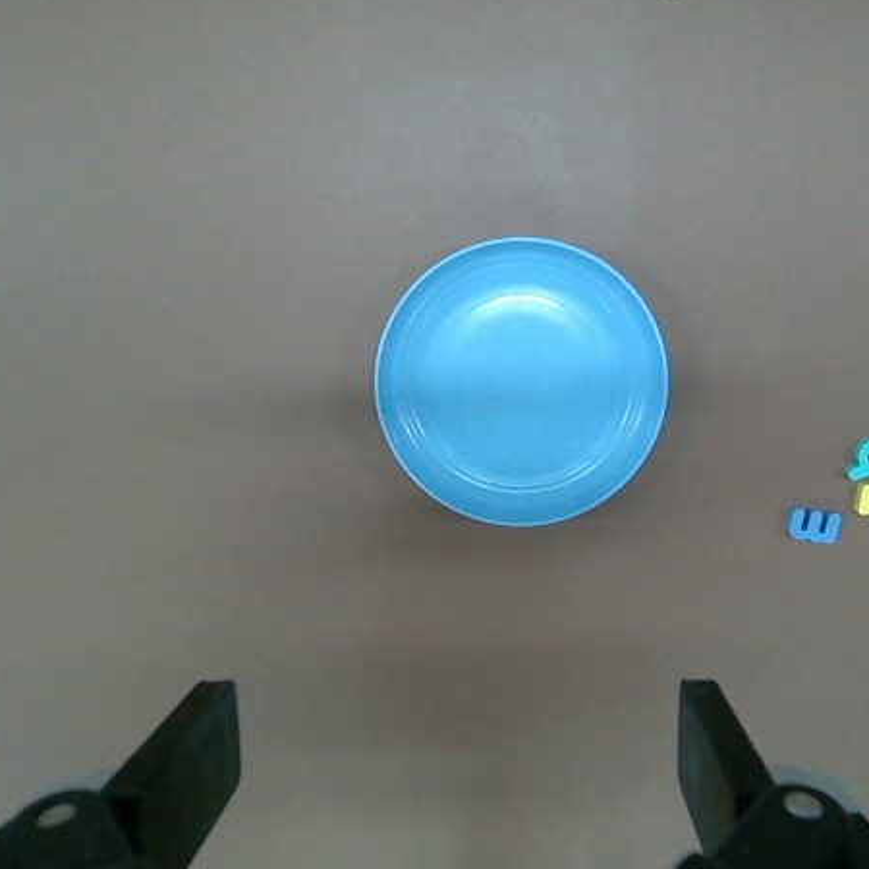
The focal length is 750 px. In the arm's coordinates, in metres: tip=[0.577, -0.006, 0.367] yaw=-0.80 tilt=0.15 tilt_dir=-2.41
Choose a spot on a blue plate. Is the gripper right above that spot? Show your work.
Blue plate: pixel (522, 381)
Where the gripper would land: (495, 376)
Gap right in the image ≈ 0.018 m
Gap up in the image ≈ -0.004 m
Image right, in the arm's axes = (cos(yaw), sin(yaw)) = (cos(-0.80), sin(-0.80)) = (0.697, -0.717)
Image up, in the arm's axes = (-sin(yaw), cos(yaw)) = (0.717, 0.697)
Move = gap right × image right + gap up × image up = 0.018 × (0.697, -0.717) + (-0.004) × (0.717, 0.697) = (0.010, -0.016) m
New position = tip + move = (0.577, -0.006) + (0.010, -0.016) = (0.587, -0.022) m
Length of the move = √(0.010² + (-0.016)²) = 0.019 m
Lined up (within 0.02 m)? 0.019 < 0.02, so yes
